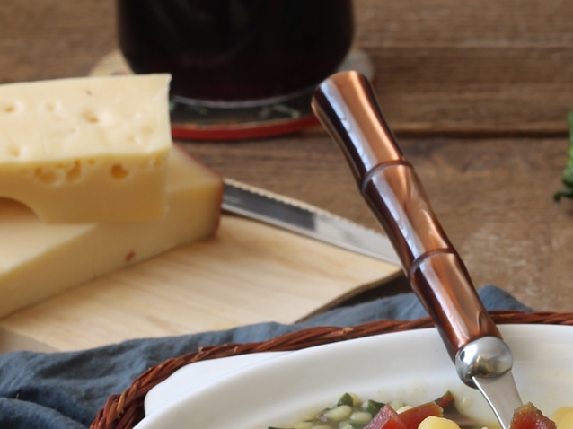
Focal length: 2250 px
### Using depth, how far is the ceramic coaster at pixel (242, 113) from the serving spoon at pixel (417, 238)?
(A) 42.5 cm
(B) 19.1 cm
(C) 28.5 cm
C

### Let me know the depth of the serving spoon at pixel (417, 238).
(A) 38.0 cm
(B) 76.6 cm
B

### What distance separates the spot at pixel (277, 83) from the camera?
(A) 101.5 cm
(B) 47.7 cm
A

